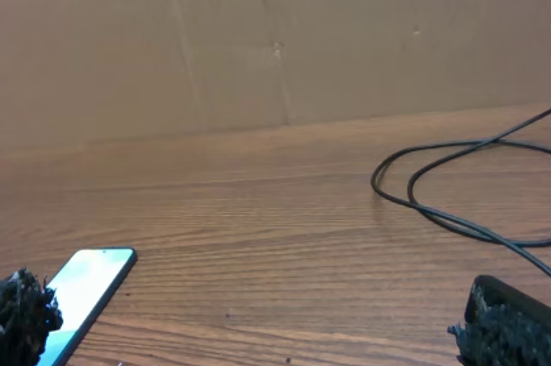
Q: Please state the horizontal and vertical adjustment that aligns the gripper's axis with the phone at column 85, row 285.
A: It's 6.5 in to the left and 8.5 in down.
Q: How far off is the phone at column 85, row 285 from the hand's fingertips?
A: My estimate: 14.1 in.
